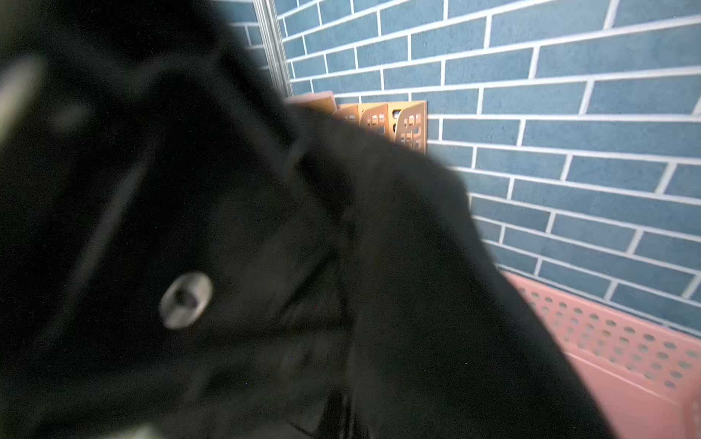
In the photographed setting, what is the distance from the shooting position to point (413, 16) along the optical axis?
1.307 feet

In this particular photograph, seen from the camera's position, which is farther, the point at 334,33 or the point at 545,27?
the point at 334,33

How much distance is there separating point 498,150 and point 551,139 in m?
0.067

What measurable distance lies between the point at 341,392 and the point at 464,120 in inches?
17.50

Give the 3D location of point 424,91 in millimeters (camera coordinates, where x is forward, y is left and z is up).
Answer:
(438, -129, 205)

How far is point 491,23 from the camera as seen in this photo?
0.339m

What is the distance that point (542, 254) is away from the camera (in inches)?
16.34

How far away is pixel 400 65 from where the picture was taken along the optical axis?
447 millimetres

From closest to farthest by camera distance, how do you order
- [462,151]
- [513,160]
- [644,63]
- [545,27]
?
1. [644,63]
2. [545,27]
3. [513,160]
4. [462,151]

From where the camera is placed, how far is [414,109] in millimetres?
431

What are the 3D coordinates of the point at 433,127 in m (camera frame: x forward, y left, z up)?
(0.456, -0.151, 0.153)

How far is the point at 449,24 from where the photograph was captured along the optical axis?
0.372 meters

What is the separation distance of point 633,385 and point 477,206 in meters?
0.287

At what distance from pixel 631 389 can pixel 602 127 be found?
11.42 inches

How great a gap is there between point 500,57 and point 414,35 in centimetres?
13.7

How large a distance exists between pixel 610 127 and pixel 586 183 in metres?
0.070

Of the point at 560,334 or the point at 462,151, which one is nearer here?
the point at 560,334

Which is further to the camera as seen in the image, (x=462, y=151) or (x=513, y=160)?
(x=462, y=151)

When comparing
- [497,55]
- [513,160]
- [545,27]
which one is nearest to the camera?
[545,27]

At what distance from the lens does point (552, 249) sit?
1.319 ft

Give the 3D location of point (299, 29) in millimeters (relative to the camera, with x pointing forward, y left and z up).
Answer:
(559, 110, 384)

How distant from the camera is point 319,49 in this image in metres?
0.546

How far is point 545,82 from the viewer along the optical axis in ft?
1.072
